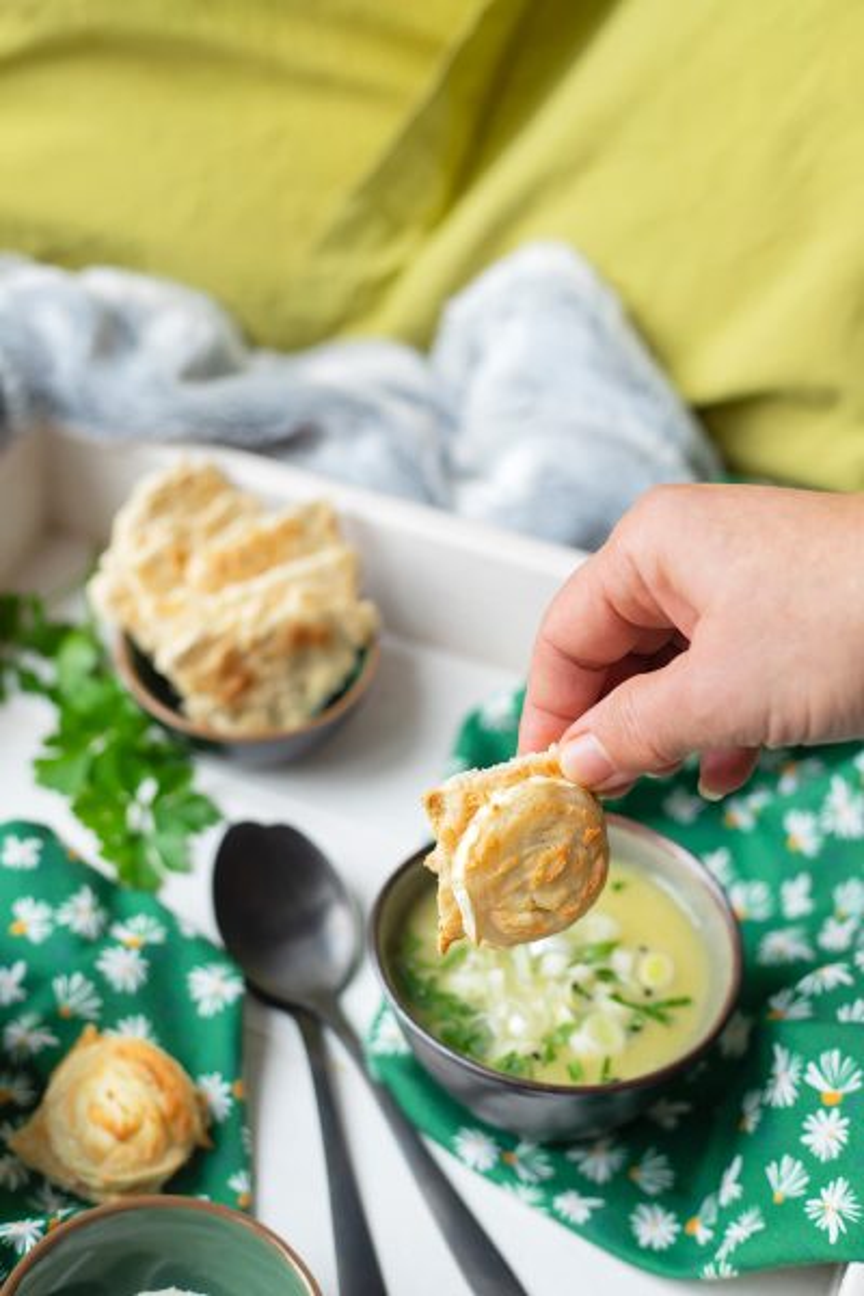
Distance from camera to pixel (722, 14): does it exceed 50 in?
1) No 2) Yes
1)
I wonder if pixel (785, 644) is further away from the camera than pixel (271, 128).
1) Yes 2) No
2)
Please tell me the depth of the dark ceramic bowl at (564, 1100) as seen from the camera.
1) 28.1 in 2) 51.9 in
1)
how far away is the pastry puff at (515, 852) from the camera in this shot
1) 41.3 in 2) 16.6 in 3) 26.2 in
3)
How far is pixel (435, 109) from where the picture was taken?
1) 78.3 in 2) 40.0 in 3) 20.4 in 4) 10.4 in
2)
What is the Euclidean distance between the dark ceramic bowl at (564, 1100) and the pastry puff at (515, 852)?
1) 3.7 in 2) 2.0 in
1)
